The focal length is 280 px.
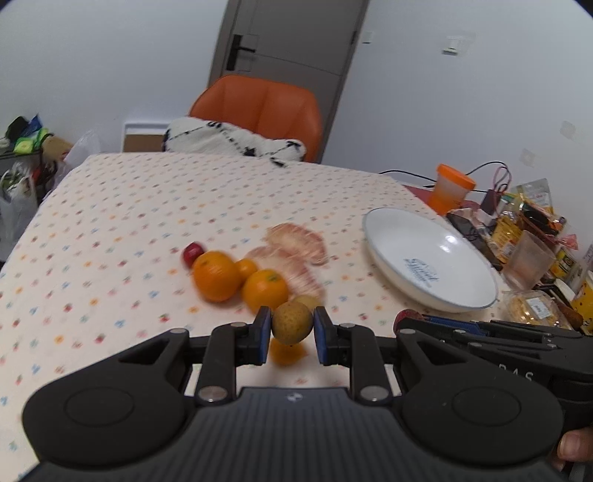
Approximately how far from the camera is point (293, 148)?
34.09 inches

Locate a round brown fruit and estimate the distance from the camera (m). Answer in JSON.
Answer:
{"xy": [291, 321], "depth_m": 0.136}

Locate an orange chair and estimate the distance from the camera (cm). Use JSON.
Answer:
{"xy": [259, 111], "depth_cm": 92.9}

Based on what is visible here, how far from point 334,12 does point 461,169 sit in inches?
52.15

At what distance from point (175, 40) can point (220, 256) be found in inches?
64.50

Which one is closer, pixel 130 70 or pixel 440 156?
pixel 440 156

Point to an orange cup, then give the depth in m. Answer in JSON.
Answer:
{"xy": [450, 192], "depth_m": 0.542}

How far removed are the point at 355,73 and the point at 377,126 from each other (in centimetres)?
47.8

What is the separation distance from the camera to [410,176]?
1.217 meters

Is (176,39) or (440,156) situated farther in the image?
(176,39)

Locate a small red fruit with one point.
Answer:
(193, 252)

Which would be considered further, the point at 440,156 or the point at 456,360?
the point at 440,156

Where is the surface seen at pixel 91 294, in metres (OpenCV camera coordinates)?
(-0.174, 0.040, 0.188)

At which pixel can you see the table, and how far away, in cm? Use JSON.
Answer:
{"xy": [111, 223], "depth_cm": 26.9}

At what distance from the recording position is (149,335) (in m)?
0.180

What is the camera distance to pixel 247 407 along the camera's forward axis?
2.14 inches

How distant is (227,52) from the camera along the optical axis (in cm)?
129.6

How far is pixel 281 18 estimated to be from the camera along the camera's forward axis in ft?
4.093

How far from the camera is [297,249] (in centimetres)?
30.2

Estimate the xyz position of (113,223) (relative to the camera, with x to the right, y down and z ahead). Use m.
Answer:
(-0.210, -0.028, 0.269)

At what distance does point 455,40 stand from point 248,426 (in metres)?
1.446

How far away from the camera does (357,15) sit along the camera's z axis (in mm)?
1338
